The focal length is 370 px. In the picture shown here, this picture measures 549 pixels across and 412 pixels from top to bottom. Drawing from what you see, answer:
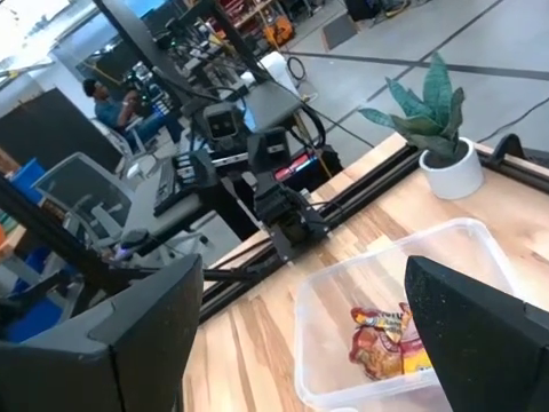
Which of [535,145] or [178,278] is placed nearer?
[178,278]

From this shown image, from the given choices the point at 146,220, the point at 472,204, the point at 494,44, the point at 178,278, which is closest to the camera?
the point at 178,278

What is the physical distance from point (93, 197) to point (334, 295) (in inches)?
103.20

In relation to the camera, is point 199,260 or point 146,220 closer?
point 199,260

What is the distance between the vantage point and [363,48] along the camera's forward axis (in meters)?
4.815

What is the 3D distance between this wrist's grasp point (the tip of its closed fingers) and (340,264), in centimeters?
43.1

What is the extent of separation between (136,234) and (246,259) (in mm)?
551

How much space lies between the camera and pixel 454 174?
0.673m

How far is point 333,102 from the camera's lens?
13.351ft

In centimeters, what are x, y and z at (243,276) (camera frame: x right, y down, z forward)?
(-7.0, 15.7, 83.3)

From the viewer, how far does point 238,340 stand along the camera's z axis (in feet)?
2.449

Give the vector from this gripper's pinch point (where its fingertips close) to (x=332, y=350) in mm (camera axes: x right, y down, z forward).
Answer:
(69, 178, 399)

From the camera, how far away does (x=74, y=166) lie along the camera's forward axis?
8.496 ft

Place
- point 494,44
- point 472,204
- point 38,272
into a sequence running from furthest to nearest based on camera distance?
point 494,44 → point 38,272 → point 472,204

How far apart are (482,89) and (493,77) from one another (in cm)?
14.3

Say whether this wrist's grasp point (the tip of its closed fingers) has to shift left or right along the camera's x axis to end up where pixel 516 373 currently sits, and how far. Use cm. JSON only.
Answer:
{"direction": "right", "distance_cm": 3.3}

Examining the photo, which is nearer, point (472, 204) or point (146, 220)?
point (472, 204)

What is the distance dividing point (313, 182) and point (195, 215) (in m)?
1.114

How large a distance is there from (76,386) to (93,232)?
312.2cm

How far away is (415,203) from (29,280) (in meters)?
2.604

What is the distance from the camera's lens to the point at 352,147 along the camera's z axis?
311.3 cm

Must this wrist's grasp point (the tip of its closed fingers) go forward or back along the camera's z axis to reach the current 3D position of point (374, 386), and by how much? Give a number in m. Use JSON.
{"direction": "forward", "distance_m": 0.262}

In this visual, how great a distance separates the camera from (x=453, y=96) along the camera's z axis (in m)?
0.586

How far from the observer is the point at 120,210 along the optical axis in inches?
110.73

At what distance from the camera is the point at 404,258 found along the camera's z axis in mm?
501

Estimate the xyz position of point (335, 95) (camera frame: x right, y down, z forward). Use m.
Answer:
(0.682, -1.229, 4.169)

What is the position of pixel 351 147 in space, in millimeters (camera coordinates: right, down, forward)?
(645, -492, 3127)
